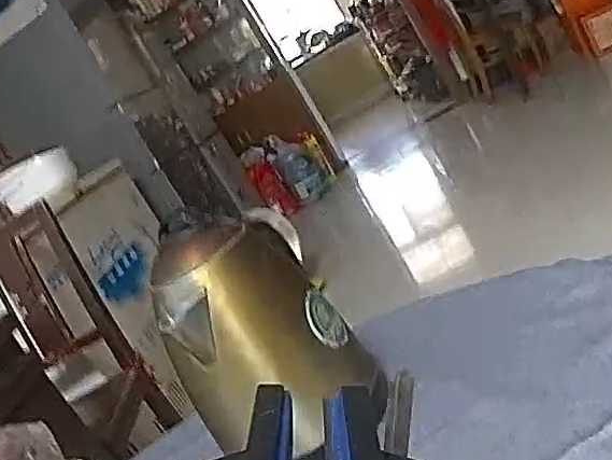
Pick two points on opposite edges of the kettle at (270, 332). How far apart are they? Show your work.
Physical span ≈ 13.9 cm
Edge pixels: (188, 394), (323, 294)
Span in the image = √((323 - 188)² + (394 - 294)²) = 168 px
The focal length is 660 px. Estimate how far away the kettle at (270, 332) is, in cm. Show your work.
Distance from the camera = focal length × physical span / span in the image = 660 × 13.9 / 168 = 54.6 cm
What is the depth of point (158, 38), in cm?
444.0
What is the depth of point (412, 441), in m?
0.50
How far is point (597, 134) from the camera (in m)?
2.58
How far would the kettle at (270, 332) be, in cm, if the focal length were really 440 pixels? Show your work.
Distance from the camera = focal length × physical span / span in the image = 440 × 13.9 / 168 = 36.4 cm
